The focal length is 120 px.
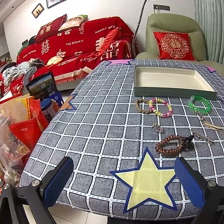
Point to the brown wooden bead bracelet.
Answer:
[170,145]

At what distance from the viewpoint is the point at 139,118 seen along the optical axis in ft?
0.96

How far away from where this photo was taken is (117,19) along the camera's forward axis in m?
1.38

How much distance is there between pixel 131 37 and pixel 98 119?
1613 mm

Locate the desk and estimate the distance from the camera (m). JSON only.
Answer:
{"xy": [102, 126], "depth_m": 0.293}

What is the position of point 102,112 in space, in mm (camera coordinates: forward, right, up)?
(335, -26, -1)

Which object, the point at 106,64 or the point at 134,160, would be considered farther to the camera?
the point at 106,64

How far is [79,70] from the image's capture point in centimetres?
121.4

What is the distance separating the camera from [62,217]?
53.1cm

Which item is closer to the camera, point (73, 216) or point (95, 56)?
point (73, 216)

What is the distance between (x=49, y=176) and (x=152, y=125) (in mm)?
244

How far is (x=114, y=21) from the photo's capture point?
4.505ft

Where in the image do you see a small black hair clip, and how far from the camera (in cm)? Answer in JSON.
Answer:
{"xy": [189, 142], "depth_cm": 20.0}

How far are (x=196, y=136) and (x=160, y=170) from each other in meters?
0.12

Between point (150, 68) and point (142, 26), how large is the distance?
144.7 centimetres

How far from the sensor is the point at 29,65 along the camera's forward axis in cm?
151.4

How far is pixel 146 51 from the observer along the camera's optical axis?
1283 millimetres

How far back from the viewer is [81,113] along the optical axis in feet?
1.14

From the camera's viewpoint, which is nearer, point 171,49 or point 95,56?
point 171,49

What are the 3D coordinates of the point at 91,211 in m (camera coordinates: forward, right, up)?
(0.163, -0.044, -0.181)
